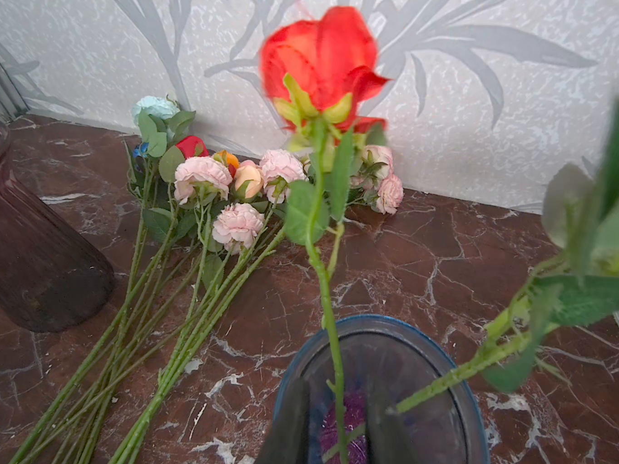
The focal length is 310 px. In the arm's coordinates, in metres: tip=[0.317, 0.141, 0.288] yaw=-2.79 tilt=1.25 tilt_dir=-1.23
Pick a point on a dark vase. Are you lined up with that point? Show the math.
Dark vase: pixel (37, 266)
Going straight down, the gripper lands: below the picture
Error right in the picture ≈ -0.288 m
Error up in the picture ≈ 0.158 m
Picture right, in the arm's axes = (cos(yaw), sin(yaw)) = (cos(-2.79), sin(-2.79)) = (-0.939, -0.344)
Picture up, in the arm's axes = (-sin(yaw), cos(yaw)) = (0.344, -0.939)
Move = error right × picture right + error up × picture up = -0.288 × (-0.939, -0.344) + 0.158 × (0.344, -0.939) = (0.325, -0.049) m
Target = tip + move = (0.317, 0.141) + (0.325, -0.049) = (0.642, 0.092) m
Length of the move = √(0.325² + (-0.049)²) = 0.329 m
Lined up (within 0.02 m)? 0.329 ≥ 0.02, so no
